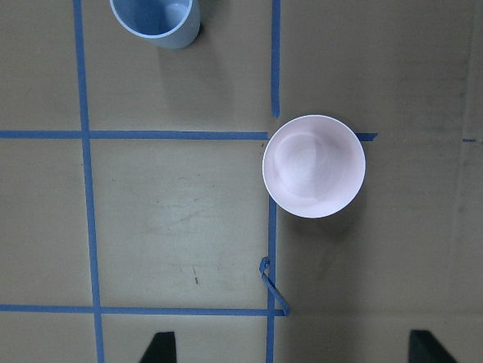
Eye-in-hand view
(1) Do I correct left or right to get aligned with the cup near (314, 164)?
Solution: right
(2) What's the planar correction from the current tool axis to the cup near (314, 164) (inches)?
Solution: right 2.0 in; up 2.6 in
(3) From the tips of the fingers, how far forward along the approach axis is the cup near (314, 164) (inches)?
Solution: roughly 12.9 in
